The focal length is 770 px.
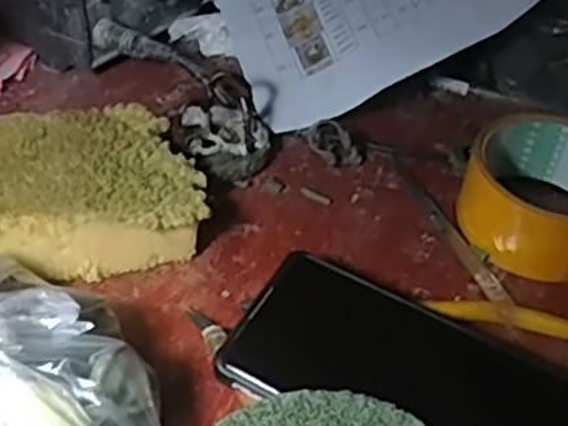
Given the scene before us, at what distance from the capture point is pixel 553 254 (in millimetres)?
392

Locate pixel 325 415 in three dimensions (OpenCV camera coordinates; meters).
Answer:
(0.015, 0.075, 0.286)

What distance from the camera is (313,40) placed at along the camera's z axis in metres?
0.50

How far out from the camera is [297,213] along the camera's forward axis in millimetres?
425

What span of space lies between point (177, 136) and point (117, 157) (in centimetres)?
5.1

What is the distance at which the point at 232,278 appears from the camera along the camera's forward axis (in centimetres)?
38.3

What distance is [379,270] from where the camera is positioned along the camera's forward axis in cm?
39.7

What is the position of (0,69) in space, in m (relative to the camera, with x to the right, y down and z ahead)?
(-0.179, -0.091, 0.489)

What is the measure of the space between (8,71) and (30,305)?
10.00 inches

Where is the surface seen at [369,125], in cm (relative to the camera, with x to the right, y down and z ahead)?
(5.5, -5.6, 49.5)

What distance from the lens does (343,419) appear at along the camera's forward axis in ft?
0.93

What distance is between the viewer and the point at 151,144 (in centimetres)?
40.0

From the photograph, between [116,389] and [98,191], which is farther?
[98,191]

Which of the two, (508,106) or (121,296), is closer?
(121,296)

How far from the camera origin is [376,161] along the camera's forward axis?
466mm

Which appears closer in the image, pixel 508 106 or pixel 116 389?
pixel 116 389

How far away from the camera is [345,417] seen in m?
0.28

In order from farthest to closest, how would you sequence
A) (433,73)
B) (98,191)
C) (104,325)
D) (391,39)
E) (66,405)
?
(433,73) → (391,39) → (98,191) → (104,325) → (66,405)

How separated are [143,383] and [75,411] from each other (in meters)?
0.03

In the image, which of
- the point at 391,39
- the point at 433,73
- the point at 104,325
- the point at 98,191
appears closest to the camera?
the point at 104,325

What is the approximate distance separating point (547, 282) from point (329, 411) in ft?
0.56

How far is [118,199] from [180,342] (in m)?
0.07

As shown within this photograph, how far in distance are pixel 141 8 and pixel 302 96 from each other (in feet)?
0.42
